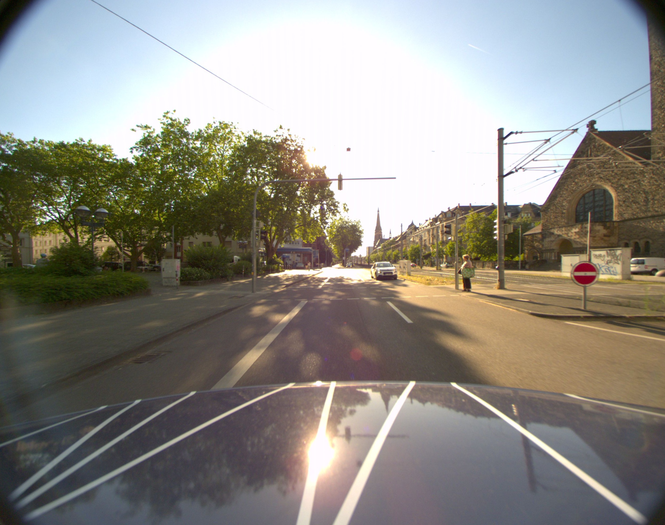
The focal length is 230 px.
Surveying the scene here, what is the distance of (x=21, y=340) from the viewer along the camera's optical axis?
472 centimetres

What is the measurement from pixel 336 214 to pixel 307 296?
92.5ft

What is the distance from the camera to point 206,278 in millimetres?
14652

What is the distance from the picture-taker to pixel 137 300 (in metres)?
9.62

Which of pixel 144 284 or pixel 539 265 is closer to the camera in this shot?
pixel 144 284

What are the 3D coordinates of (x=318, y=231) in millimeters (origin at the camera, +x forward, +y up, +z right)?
(37714, 5376, -2494)

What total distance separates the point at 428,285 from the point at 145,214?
140 ft

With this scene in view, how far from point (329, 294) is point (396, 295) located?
330 centimetres

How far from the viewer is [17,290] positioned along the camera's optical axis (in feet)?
20.6

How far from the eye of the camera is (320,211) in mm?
35774

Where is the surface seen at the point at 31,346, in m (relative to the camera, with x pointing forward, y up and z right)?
(4.39, -1.53, -5.68)

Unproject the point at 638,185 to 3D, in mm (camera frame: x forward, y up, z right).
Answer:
(28933, 9860, 37758)

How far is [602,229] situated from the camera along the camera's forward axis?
103 ft

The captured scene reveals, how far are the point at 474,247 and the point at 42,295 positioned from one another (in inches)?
2302

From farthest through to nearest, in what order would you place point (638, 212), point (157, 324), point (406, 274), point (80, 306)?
point (638, 212) → point (406, 274) → point (80, 306) → point (157, 324)

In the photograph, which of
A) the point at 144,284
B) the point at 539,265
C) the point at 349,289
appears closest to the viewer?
the point at 144,284

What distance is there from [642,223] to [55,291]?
51190mm

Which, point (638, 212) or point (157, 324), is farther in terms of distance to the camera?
point (638, 212)

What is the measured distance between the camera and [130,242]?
4087 cm

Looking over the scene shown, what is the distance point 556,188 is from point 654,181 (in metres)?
13.0

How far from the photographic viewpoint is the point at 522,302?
818 cm

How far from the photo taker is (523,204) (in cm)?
7874

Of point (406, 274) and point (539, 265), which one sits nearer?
point (406, 274)
